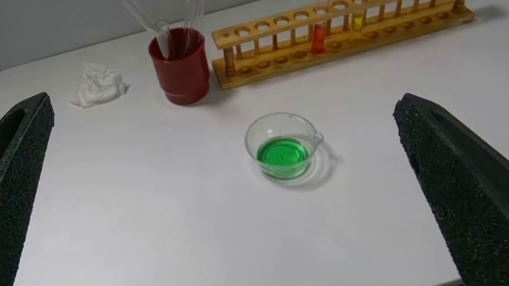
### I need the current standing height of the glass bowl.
1.1 inches

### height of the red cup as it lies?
3.5 inches

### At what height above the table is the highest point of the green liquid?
1.1 inches

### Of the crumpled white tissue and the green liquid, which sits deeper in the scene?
the crumpled white tissue

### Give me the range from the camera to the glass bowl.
22.6 inches

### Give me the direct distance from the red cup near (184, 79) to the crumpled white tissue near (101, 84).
6.2 inches

